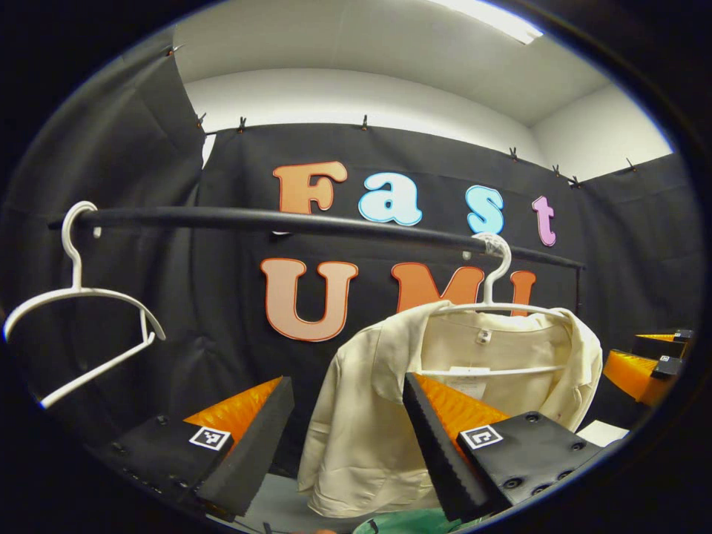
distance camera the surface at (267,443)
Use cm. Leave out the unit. 7.5
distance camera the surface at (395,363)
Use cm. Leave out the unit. 25.2
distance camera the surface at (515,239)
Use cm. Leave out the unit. 87.9
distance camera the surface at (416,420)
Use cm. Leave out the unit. 9.8
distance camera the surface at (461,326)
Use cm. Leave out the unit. 25.8
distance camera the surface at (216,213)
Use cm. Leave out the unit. 15.1
